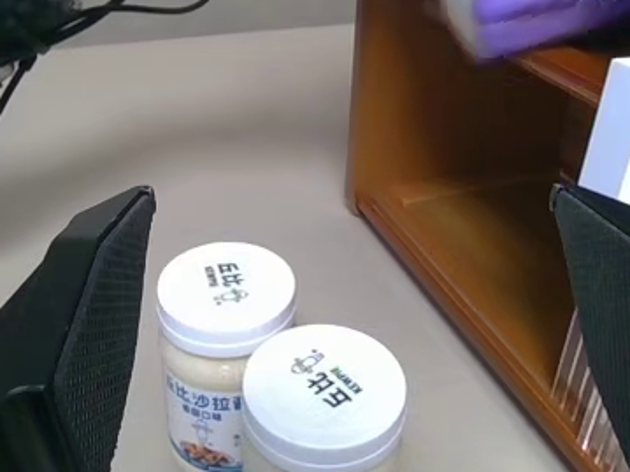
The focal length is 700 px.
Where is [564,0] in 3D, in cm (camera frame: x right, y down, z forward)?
(10.7, -10.0, 28.9)

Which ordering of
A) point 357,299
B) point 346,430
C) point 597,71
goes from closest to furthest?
1. point 346,430
2. point 597,71
3. point 357,299

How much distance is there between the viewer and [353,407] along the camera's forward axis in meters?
0.222

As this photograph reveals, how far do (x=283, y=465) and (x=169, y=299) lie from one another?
7.9cm

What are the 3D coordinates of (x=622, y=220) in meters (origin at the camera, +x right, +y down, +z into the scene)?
(0.041, -0.002, 0.093)

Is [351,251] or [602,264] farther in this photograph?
[351,251]

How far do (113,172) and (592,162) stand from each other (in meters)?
0.362

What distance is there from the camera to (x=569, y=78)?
0.276m

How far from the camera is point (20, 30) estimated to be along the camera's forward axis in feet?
1.071

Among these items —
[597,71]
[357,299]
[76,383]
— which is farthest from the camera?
[357,299]

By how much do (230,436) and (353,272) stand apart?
174 millimetres

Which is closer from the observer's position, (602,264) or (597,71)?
(602,264)

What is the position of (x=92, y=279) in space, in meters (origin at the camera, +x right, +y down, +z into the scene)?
(-0.026, 0.005, 0.082)

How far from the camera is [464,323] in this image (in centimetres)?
37.1

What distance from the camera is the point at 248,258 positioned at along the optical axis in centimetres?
28.5

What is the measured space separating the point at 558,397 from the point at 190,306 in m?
0.170

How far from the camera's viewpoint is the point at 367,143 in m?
0.434

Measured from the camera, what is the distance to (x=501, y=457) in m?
0.326

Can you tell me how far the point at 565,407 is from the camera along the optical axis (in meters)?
0.313

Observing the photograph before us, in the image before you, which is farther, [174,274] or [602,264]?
[174,274]

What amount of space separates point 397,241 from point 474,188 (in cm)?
8.2

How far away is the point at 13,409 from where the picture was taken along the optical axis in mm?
68
